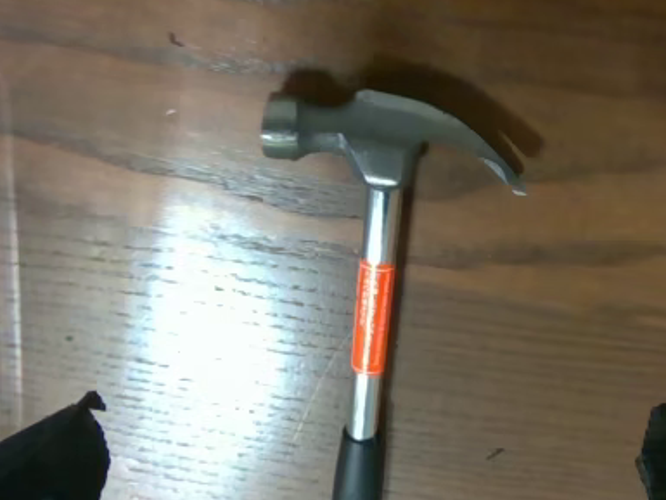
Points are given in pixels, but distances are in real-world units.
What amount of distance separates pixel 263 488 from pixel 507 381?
0.305ft

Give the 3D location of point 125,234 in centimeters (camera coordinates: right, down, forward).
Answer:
(-6.0, -0.5, 16.7)

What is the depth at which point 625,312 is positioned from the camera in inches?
6.29

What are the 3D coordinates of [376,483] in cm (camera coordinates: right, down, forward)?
(1.4, 7.7, 18.4)

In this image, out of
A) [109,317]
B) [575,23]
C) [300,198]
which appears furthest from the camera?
[109,317]

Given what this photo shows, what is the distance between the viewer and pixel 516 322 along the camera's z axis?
16.5 cm

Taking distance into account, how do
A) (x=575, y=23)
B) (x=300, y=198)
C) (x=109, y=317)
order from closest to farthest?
(x=575, y=23) → (x=300, y=198) → (x=109, y=317)

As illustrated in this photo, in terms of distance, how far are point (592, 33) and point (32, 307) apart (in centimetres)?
17.9

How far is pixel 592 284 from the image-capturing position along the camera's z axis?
15.8 centimetres

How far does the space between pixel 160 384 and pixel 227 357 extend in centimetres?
2.6

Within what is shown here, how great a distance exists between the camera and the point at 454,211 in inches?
6.07

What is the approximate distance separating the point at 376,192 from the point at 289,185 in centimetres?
2.7

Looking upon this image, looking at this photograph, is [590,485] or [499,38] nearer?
[499,38]

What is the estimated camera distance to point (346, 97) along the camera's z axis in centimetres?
14.6

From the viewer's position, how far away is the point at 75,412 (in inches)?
3.64

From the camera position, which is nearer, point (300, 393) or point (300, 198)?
point (300, 198)

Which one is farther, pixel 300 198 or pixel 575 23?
pixel 300 198

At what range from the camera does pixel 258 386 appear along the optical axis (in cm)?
18.2

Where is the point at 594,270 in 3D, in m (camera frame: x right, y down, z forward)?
(0.075, 0.006, 0.156)

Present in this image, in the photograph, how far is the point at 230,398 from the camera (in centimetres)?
18.5

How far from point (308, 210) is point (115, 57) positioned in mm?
64

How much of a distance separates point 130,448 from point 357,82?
0.476ft

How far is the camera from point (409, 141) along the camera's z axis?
0.135m
